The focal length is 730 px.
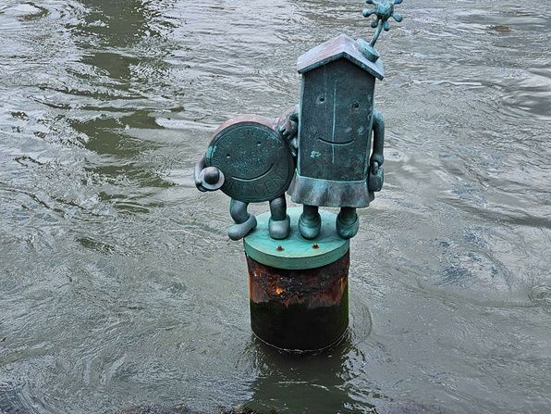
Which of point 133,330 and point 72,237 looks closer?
point 133,330

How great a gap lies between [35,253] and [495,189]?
11.2 ft

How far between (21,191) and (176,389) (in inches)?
105

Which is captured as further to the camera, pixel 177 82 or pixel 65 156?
pixel 177 82

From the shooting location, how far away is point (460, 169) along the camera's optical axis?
5.93 metres

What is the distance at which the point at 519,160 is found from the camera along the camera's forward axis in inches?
238

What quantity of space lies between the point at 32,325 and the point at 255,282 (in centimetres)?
146

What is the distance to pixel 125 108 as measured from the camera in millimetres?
7035

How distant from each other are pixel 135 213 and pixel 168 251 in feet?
1.93

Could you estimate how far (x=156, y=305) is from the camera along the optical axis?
4.38 m

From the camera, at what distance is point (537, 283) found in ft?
14.9

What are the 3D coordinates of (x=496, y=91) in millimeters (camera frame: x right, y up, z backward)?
(2253, 1176, -7449)

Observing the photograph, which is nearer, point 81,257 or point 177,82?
point 81,257

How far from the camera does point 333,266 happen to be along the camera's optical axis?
11.7 feet

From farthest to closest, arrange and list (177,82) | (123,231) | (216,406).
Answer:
(177,82) > (123,231) > (216,406)

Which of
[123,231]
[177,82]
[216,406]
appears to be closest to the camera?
[216,406]

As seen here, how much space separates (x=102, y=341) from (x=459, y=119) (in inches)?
163

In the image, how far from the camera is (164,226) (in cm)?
519

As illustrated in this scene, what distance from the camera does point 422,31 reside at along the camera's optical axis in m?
9.30

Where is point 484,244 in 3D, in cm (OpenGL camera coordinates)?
(141, -26, -494)

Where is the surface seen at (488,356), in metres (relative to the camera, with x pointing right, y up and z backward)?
(1.15, -0.80, -3.96)

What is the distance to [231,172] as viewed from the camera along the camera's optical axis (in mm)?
3468

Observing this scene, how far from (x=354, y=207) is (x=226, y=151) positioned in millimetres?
657
